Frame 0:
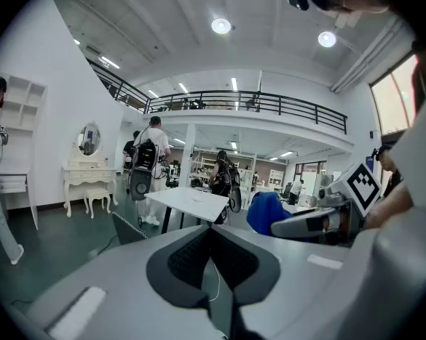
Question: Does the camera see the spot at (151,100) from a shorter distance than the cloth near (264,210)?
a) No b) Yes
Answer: a

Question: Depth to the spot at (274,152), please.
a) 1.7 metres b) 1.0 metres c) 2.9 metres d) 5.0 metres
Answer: d

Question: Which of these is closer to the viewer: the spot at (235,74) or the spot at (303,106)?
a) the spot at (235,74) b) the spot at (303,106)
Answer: b

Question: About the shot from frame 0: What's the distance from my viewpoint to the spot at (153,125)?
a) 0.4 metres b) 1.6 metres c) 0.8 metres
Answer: b

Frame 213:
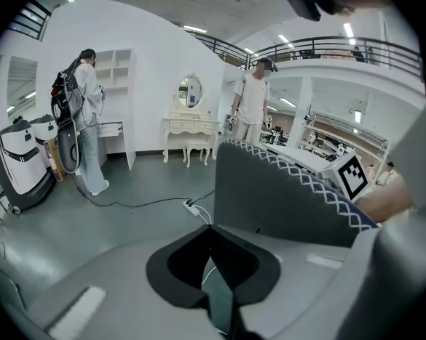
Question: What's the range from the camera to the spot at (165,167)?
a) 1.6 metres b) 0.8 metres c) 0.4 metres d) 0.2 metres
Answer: a

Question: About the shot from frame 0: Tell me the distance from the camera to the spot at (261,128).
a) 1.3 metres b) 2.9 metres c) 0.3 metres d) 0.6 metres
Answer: b

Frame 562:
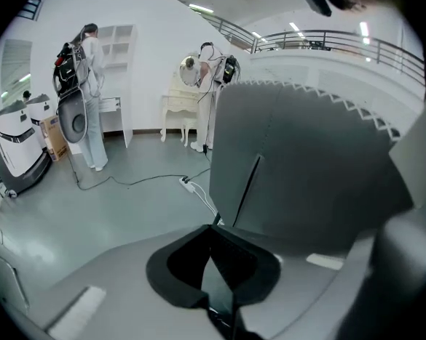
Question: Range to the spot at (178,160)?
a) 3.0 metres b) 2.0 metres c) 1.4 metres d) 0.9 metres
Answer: c

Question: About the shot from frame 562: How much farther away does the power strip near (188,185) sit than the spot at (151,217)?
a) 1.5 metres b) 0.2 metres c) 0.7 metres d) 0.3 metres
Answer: d

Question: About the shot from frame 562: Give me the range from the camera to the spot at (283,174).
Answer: 0.1 metres

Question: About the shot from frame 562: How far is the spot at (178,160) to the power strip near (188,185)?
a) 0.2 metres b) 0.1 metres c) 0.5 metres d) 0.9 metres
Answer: c

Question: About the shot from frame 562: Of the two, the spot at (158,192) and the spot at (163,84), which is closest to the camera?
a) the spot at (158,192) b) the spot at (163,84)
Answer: a

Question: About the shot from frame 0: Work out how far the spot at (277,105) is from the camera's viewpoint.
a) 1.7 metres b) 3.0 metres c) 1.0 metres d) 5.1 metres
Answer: b

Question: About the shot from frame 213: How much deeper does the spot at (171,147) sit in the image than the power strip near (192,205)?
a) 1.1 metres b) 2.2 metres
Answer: a

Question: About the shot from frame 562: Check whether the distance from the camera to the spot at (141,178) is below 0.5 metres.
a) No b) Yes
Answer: a

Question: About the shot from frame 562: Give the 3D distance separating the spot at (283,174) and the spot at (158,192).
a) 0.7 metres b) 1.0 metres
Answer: b

